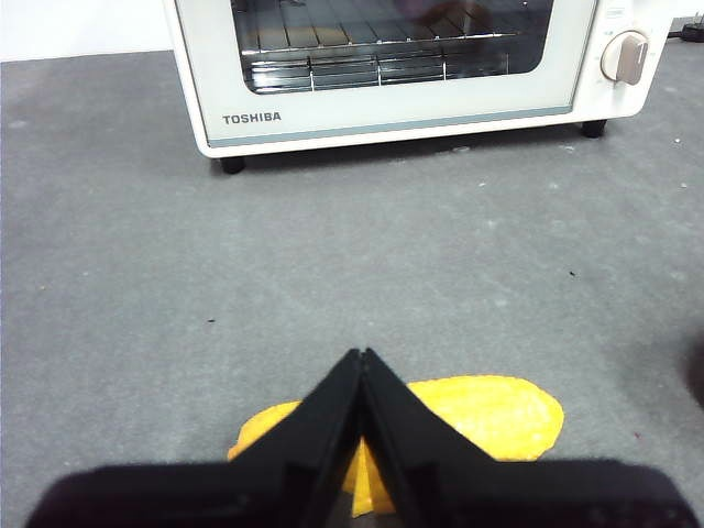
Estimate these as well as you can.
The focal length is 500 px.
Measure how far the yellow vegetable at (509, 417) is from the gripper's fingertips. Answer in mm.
The yellow vegetable at (509, 417) is 95 mm away.
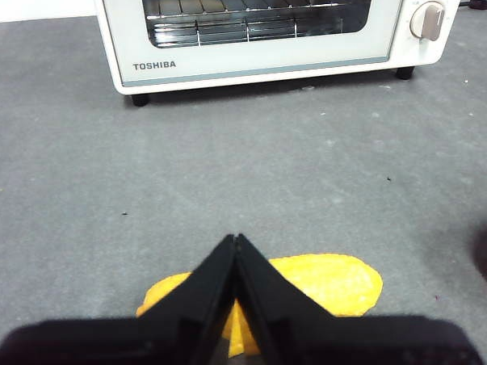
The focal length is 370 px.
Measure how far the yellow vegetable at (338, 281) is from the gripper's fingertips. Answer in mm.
The yellow vegetable at (338, 281) is 94 mm away.
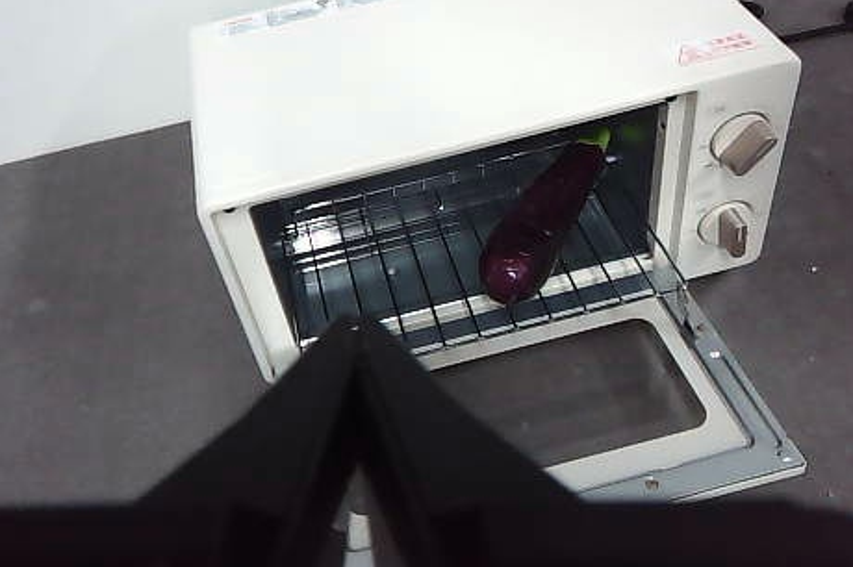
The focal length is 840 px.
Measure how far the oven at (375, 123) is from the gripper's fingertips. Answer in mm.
The oven at (375, 123) is 388 mm away.
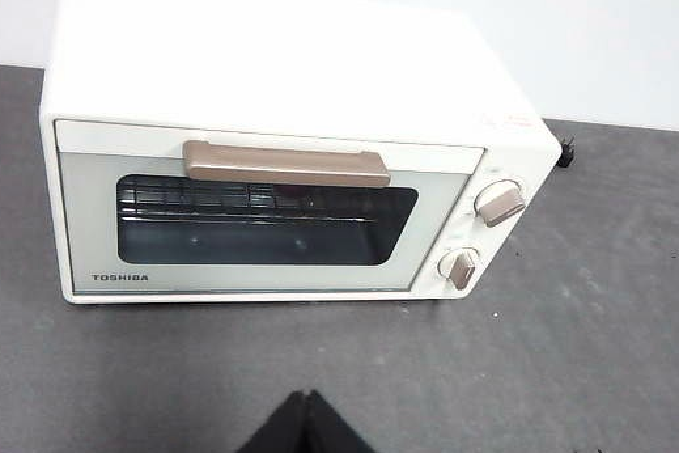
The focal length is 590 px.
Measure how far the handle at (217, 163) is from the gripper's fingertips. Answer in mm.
The handle at (217, 163) is 267 mm away.
